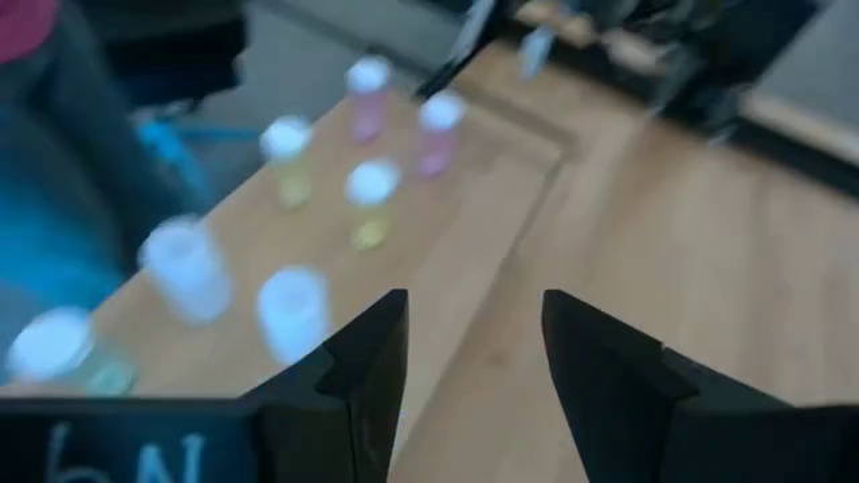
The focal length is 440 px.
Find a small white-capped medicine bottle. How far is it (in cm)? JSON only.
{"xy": [287, 136], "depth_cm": 27.9}
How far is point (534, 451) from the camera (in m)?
0.389
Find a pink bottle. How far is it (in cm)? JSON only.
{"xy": [443, 109], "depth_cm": 31.9}
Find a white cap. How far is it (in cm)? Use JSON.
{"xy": [51, 344], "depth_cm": 18.6}
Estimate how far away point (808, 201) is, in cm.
65.2
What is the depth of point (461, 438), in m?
0.386
